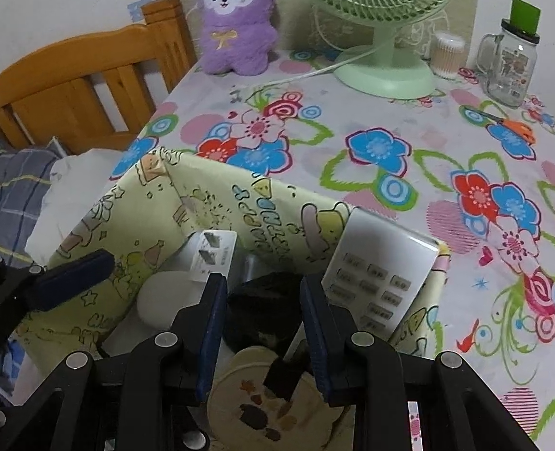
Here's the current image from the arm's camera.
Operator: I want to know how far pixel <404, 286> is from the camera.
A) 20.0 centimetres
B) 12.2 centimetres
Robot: B
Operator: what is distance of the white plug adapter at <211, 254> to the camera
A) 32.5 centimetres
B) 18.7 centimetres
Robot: B
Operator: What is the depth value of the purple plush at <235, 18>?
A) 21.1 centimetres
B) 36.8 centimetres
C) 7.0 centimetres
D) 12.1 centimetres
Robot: B
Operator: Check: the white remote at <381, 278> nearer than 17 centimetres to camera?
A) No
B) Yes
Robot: B
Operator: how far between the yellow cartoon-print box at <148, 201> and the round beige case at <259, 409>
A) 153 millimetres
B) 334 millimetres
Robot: A
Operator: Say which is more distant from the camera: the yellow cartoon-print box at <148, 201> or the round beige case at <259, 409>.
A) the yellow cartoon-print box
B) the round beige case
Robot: A
